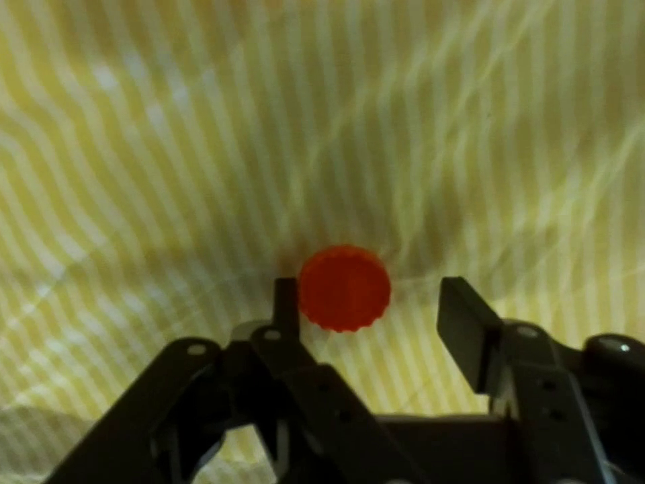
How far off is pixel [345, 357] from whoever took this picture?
0.187 m
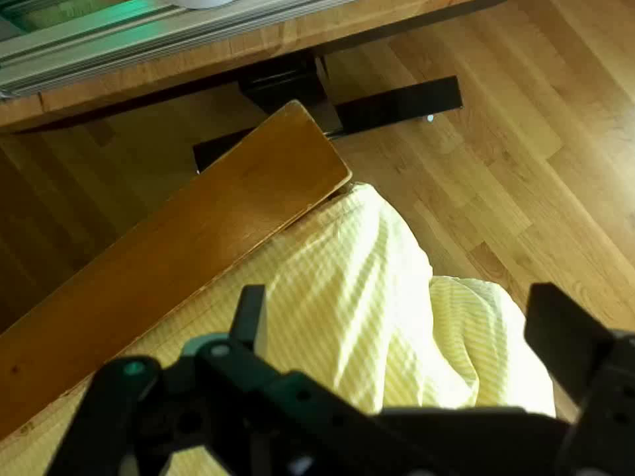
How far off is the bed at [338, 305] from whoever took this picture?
0.424 m
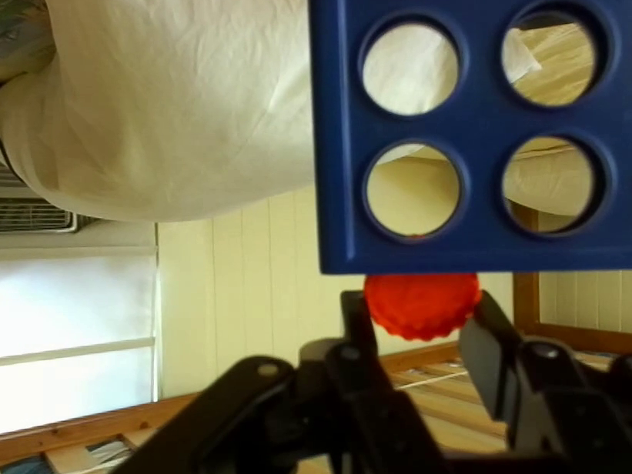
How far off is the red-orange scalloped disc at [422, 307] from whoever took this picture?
0.154 m
